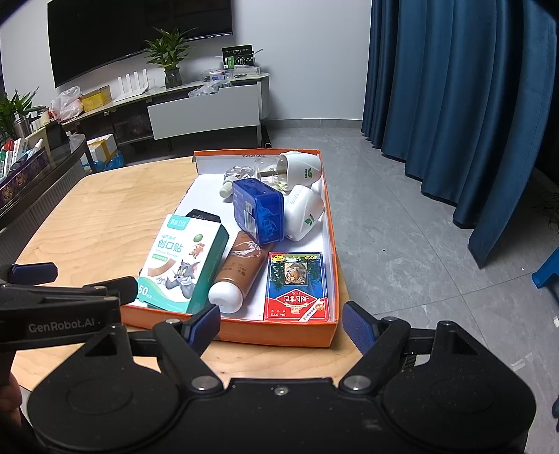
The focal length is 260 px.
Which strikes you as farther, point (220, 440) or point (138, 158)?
point (138, 158)

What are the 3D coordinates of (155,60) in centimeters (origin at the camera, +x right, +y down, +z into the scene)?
(-73.8, -108.5, 111.1)

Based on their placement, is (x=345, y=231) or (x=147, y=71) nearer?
(x=345, y=231)

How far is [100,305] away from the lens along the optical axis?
0.10m

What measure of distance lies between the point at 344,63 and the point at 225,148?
991 mm

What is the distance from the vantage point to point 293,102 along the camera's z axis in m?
1.62

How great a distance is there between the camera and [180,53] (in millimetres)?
1167

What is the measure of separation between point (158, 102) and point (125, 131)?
31.0cm

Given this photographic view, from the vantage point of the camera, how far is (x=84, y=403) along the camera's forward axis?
0.126 ft

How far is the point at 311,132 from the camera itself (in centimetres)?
169.0

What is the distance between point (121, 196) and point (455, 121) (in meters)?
1.18

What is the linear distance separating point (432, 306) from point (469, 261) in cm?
30.6

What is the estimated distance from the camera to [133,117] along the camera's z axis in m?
1.25

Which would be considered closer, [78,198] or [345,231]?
[78,198]

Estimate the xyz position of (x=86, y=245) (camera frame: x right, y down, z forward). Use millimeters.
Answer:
(-309, 1, 331)

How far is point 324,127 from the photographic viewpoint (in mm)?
1748

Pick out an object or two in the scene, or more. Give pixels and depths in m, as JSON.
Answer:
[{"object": "low cabinet", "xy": [206, 104], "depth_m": 1.164}]

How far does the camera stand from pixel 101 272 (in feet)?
0.95
